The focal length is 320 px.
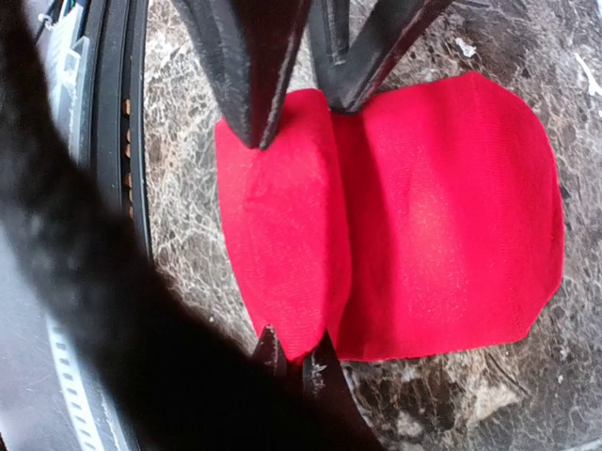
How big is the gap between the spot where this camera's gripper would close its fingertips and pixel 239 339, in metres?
0.041

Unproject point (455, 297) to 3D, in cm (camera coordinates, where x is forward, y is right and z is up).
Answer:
(7.9, 4.5, -1.9)

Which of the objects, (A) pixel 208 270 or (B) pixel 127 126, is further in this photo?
(B) pixel 127 126

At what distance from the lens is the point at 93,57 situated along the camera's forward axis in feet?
0.531

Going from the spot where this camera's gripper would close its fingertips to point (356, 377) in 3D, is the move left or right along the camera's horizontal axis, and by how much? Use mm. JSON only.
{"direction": "right", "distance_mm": 20}

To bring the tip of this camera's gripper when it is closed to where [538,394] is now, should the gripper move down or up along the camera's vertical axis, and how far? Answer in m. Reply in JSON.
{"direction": "down", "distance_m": 0.023}

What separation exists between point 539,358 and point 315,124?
9.5 centimetres

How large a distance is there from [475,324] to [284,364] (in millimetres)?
54

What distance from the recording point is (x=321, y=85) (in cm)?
9.1

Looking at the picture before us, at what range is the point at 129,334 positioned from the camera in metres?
0.135

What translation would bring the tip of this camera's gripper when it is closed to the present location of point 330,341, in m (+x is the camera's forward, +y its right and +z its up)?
(-0.013, 0.007, 0.005)

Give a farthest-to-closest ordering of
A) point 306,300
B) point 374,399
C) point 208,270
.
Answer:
point 208,270 → point 374,399 → point 306,300

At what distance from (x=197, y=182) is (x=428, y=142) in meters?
0.085

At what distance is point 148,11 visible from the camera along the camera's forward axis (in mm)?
143

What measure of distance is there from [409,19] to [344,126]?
39 millimetres

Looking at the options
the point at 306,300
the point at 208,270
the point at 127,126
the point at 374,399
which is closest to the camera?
the point at 306,300

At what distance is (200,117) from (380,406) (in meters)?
0.126

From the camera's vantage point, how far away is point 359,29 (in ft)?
0.318

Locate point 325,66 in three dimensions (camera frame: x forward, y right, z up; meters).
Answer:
(0.085, 0.010, 0.047)

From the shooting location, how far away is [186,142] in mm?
125

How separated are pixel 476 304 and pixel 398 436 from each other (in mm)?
53

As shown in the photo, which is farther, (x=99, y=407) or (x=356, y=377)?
(x=99, y=407)

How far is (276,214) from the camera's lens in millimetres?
73

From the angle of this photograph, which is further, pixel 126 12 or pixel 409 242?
pixel 126 12

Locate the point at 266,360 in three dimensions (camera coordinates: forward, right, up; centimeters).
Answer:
(6.4, -0.5, -2.8)

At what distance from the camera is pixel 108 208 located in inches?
5.74

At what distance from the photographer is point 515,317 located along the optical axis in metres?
0.072
